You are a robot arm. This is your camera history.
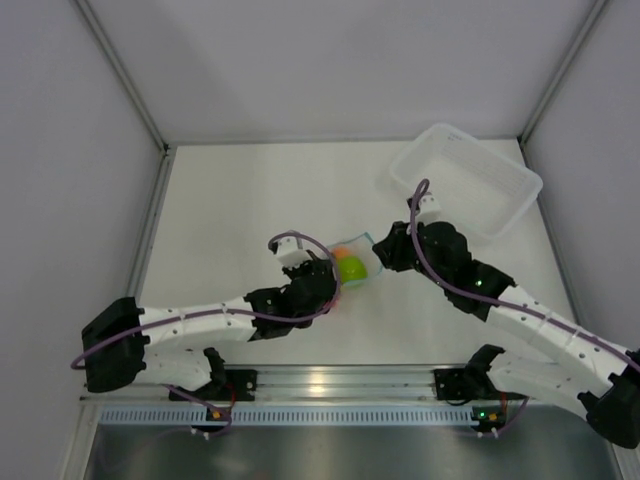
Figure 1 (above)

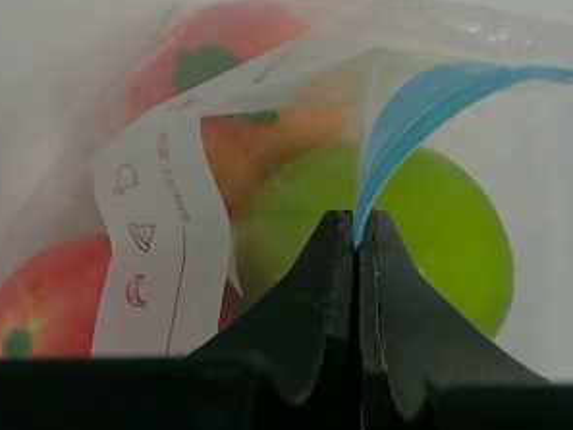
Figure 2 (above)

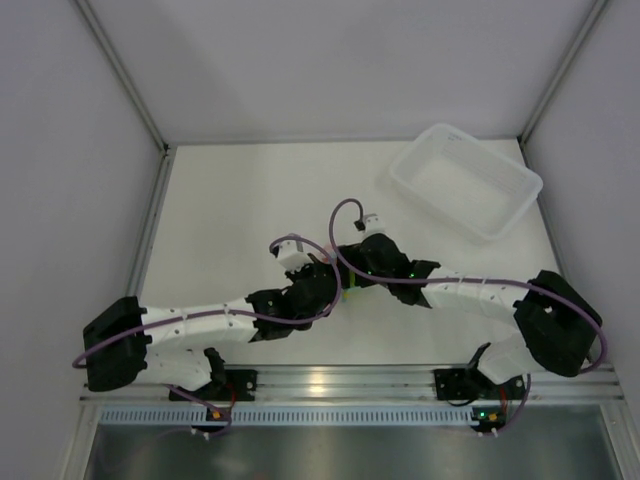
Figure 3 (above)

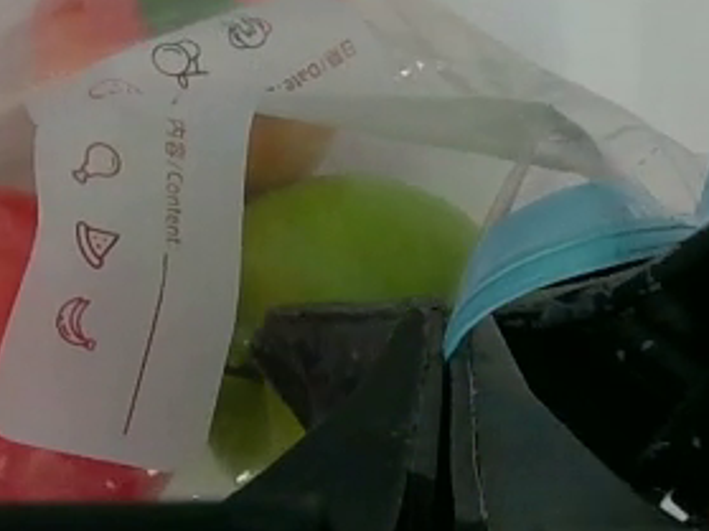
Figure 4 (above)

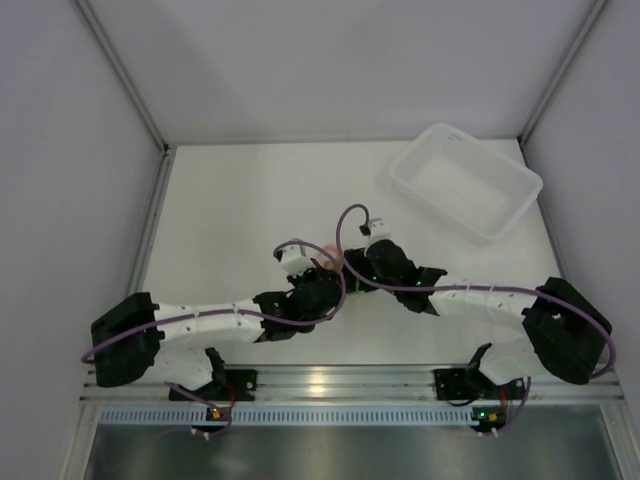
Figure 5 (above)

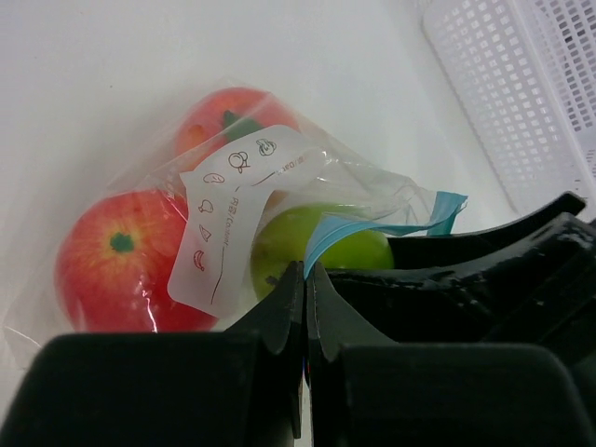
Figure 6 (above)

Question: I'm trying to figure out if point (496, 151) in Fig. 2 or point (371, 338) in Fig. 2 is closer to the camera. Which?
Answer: point (371, 338) in Fig. 2

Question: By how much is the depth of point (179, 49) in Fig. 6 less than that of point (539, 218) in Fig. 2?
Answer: 12.4 centimetres

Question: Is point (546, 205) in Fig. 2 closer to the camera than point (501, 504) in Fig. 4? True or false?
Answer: false

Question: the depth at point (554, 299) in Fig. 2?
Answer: 36.7 centimetres

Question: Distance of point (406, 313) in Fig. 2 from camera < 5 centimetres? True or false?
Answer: false

